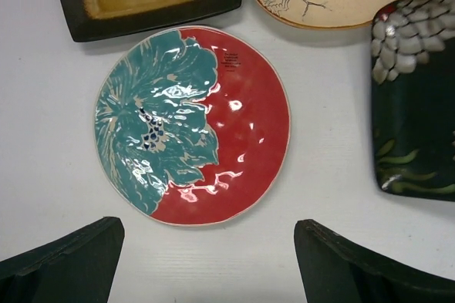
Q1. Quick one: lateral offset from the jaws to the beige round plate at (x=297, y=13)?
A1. 0.088 m right

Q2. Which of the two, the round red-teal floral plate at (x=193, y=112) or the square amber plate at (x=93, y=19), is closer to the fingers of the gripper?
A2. the round red-teal floral plate

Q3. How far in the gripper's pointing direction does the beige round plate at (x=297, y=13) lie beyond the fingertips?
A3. 0.268 m

